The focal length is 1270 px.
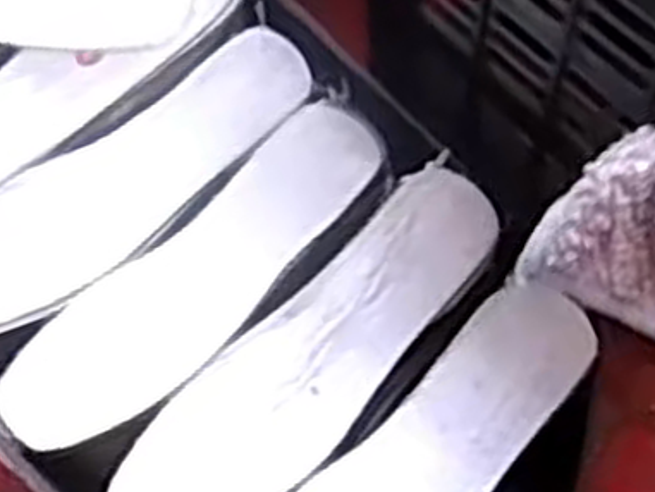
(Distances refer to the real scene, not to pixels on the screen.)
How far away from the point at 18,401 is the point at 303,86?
22.7cm

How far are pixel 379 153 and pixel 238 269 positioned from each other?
9.6cm

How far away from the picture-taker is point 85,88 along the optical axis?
2.314 feet

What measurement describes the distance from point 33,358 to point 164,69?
17.3 centimetres

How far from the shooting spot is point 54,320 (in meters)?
0.645

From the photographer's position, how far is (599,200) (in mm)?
300

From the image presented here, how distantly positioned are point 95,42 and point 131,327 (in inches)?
11.41

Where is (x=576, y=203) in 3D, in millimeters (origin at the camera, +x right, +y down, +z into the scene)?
(59, -10, 300)

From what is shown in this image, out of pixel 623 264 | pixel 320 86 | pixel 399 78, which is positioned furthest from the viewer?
pixel 399 78

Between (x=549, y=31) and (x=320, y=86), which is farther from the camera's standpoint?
(x=320, y=86)

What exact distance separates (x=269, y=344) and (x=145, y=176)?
0.122m

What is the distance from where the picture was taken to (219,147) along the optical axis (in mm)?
695

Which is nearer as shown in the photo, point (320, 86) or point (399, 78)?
point (320, 86)

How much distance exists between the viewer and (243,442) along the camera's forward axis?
2.025 ft

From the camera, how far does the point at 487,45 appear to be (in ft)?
2.300

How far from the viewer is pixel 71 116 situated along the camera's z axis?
0.700 metres

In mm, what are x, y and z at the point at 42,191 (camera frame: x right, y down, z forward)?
(-151, -29, 679)

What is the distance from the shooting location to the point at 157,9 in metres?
0.383

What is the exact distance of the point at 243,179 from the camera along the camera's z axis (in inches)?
26.51

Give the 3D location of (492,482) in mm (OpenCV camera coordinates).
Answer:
(79, 114, 610)

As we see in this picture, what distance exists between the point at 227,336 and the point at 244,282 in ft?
0.096

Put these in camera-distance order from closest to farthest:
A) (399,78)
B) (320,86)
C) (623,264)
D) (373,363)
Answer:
(623,264) < (373,363) < (320,86) < (399,78)

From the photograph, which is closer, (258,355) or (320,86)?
(258,355)
